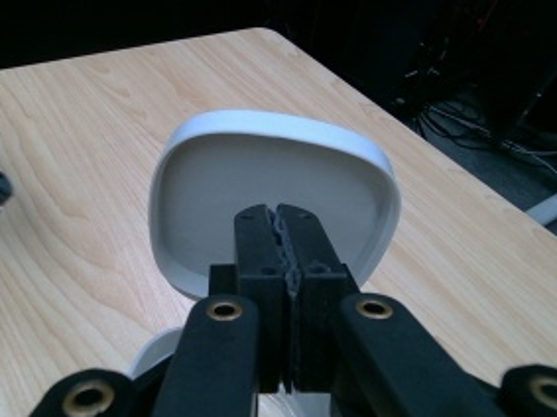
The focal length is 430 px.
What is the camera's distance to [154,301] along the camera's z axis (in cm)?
26.8

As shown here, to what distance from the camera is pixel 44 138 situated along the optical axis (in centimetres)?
34.6

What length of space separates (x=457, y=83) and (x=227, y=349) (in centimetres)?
208.1

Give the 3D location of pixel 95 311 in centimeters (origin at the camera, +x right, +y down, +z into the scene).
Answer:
(-11.3, 6.4, 25.4)

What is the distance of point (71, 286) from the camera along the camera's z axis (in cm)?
26.2

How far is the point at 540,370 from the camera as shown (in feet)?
0.198

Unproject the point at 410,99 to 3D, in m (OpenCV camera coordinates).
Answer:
(0.511, -0.428, 1.732)

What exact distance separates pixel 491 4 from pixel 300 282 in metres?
2.038

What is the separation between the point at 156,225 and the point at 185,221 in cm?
1.5

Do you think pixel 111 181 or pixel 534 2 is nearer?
pixel 111 181

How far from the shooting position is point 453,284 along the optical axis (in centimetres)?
33.6

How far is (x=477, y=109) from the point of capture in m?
1.936

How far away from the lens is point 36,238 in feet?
0.916

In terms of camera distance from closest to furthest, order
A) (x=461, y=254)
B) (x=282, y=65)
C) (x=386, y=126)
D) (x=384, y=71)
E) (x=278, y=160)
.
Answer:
(x=278, y=160) < (x=461, y=254) < (x=386, y=126) < (x=282, y=65) < (x=384, y=71)

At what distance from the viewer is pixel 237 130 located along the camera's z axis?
3.99 inches

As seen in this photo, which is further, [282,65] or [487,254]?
[282,65]

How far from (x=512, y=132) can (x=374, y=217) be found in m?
1.957

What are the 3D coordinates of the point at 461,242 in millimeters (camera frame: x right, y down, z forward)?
(150, 29, 369)

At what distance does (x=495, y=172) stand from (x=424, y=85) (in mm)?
435

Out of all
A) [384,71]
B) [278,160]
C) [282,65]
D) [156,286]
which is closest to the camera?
[278,160]

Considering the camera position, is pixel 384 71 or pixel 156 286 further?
pixel 384 71

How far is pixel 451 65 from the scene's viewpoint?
1830mm

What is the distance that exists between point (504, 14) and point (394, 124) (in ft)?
5.229
